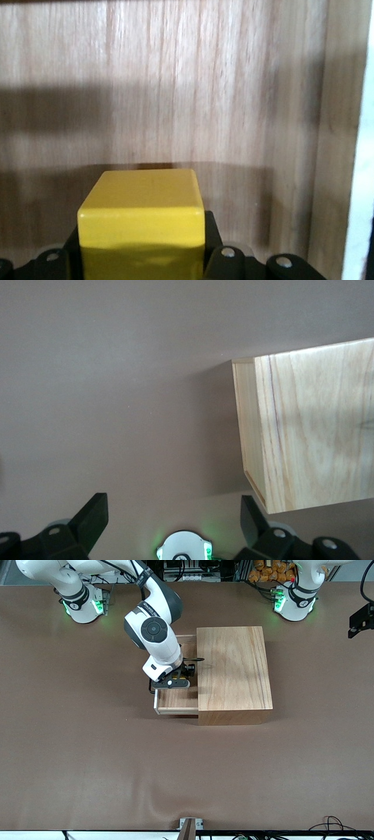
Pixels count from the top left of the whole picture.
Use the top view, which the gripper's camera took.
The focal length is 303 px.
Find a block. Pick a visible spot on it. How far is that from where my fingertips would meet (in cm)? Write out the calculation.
Where the fingertips would meet: pixel (148, 225), depth: about 16.4 cm
Block: pixel (142, 232), depth: about 11.4 cm
Ahead = object depth - fingertip depth = 11.4 - 16.4 = -5.0 cm
Right of the fingertips: about 0.1 cm
Down from the fingertips: about -1.6 cm
Distance = sqrt(ahead^2 + right^2 + down^2) = sqrt((-5.0)^2 + 0.1^2 + (-1.6)^2) = 5.3 cm
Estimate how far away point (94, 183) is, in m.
0.183
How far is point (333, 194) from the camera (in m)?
0.121
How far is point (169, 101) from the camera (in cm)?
17.3
